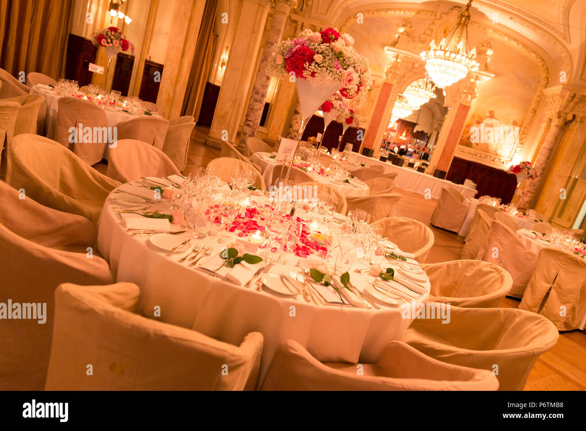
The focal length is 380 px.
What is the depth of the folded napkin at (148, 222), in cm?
181.6
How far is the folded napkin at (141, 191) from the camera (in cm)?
224.8
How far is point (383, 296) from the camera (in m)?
1.767
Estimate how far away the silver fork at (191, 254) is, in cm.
169.8
